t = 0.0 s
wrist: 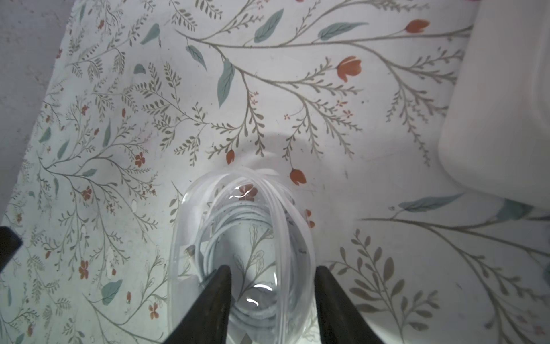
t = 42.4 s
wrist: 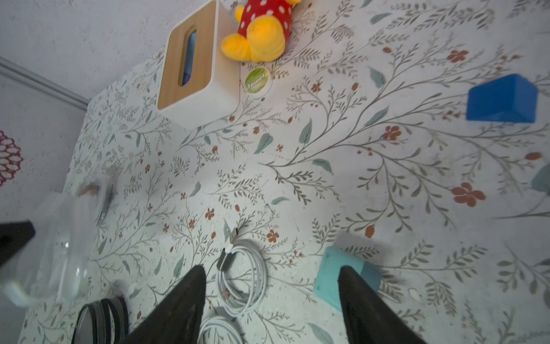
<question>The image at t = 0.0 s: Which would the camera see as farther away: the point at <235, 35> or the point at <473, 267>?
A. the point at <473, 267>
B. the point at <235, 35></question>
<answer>B</answer>
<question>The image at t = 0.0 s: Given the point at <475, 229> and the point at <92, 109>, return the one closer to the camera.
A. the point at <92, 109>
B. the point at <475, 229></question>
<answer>B</answer>
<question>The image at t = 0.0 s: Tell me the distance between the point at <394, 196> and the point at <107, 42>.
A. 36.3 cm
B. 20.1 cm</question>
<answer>A</answer>
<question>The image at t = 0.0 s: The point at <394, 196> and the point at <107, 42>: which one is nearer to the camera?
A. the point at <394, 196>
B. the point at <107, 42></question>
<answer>A</answer>
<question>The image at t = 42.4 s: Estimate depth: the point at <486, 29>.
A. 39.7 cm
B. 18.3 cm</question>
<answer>B</answer>
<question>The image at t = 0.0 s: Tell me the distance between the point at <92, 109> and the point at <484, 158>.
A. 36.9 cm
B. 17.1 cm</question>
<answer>A</answer>
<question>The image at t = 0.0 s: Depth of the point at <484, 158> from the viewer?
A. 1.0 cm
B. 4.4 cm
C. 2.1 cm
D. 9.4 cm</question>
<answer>D</answer>
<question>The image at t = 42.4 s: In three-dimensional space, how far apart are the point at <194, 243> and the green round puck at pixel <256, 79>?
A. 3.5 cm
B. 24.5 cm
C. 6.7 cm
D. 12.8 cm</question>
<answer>B</answer>
